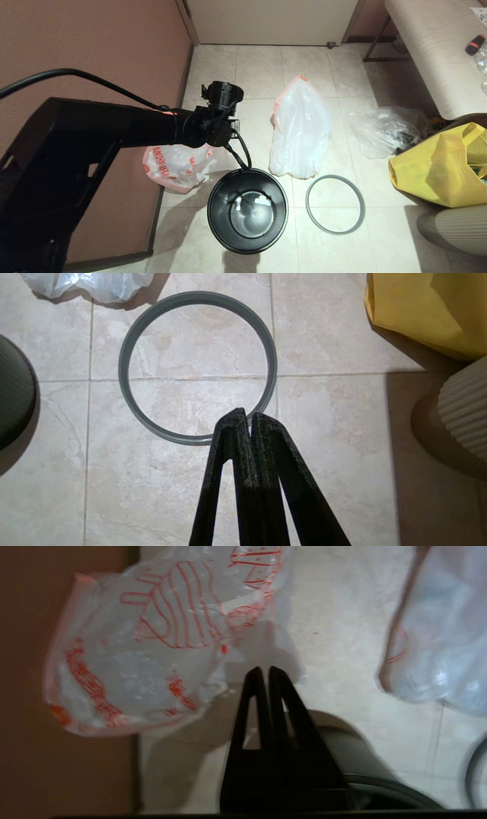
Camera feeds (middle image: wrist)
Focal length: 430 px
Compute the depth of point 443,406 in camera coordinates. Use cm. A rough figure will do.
59 cm

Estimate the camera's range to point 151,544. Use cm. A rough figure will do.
63 cm

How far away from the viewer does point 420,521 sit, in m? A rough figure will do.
0.66 m

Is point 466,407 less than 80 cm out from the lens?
yes

